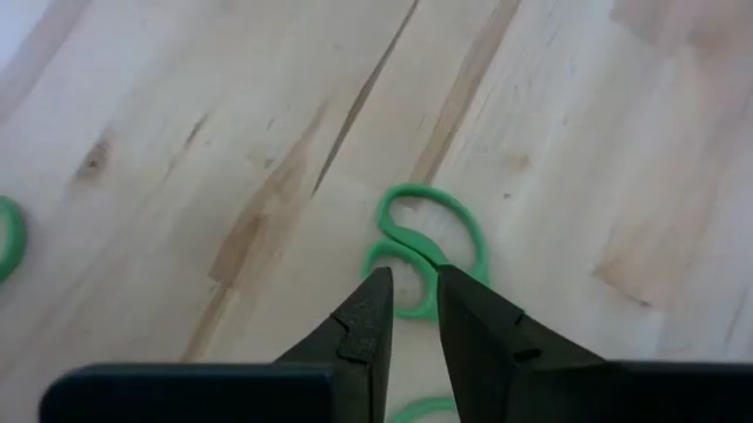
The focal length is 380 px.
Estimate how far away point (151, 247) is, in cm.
15.3
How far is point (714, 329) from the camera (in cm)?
18.4
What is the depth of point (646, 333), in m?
0.179
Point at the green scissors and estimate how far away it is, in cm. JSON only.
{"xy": [12, 216], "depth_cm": 14.5}
